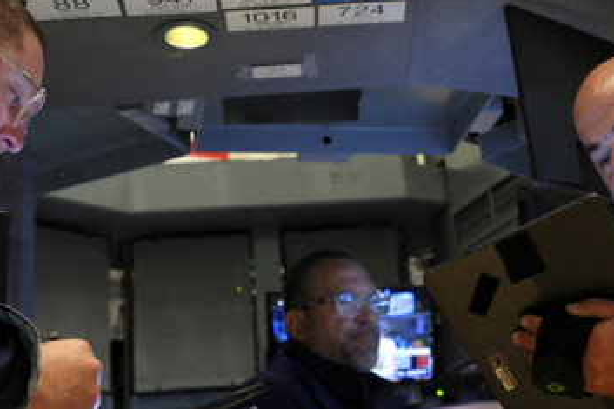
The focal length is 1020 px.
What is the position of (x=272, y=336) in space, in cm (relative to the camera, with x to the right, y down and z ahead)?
(-14, 55, 423)

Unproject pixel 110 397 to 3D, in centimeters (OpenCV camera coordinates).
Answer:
(-113, 112, 593)

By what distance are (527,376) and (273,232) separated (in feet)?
14.2

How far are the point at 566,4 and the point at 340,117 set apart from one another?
1.29 meters

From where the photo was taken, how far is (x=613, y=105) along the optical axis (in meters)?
2.12

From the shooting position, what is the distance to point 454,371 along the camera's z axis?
5.81m

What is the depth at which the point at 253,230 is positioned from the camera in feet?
18.9

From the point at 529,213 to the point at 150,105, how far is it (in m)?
1.42

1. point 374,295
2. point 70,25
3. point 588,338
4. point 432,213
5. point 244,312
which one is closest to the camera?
point 588,338

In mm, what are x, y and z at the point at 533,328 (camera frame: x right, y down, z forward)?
(337, 184, 1499)

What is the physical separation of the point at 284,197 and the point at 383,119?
1.96m

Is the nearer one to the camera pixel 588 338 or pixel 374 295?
pixel 588 338

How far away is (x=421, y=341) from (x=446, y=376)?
0.57 feet

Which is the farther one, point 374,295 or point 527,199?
point 374,295

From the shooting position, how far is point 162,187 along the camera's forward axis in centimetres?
576

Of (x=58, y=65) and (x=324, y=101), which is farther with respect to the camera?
(x=324, y=101)

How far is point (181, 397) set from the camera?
577 centimetres

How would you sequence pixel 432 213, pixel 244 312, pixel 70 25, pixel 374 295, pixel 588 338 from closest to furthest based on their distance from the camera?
pixel 588 338 → pixel 70 25 → pixel 374 295 → pixel 244 312 → pixel 432 213

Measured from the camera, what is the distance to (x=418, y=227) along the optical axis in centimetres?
641

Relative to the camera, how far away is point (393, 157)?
6.11 m

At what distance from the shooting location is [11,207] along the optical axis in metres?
3.87

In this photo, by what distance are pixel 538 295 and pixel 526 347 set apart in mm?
82

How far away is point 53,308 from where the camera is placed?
16.6ft
